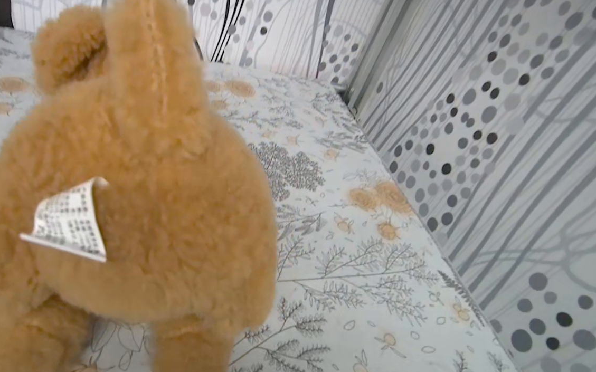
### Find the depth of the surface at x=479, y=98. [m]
It's about 0.439 metres away.

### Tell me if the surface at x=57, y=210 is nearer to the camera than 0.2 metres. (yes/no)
yes

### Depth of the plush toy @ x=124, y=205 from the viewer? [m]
It's 0.107 metres away.

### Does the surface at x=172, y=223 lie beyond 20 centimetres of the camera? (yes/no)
no

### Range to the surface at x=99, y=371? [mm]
175 millimetres.

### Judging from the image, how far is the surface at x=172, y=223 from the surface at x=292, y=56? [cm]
Best guess: 48.5 centimetres.

